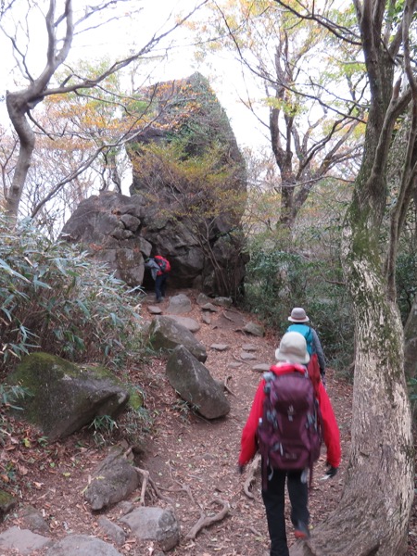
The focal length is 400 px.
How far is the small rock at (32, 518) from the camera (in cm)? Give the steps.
Edge pixels: (26, 505), (44, 532)
Real span ≈ 24.2 cm
Span in the image = √((44 - 26)² + (532 - 505)²) = 32 px
Depth = focal length × real span / span in the image = 400 × 24.2 / 32 = 302.5 cm
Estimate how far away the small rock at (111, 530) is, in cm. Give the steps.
Edge pixels: (98, 516), (125, 542)
Real span ≈ 28.5 cm
Span in the image = √((125 - 98)² + (542 - 516)²) = 37 px
Depth = focal length × real span / span in the image = 400 × 28.5 / 37 = 308.1 cm
